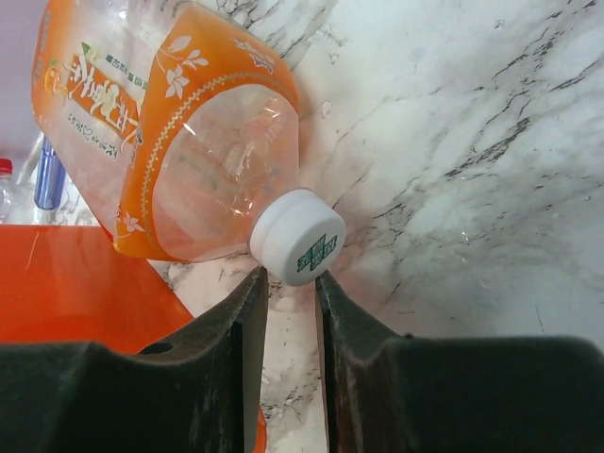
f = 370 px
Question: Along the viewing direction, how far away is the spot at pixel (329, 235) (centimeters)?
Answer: 12.1 centimeters

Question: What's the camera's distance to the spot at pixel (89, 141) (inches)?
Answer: 6.4 inches

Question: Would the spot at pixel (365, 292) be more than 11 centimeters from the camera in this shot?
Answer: yes

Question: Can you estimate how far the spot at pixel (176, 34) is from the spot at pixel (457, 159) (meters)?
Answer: 0.107 meters

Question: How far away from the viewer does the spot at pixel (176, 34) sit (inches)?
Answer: 5.0 inches

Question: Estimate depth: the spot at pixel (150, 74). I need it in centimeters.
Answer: 12.8 centimeters

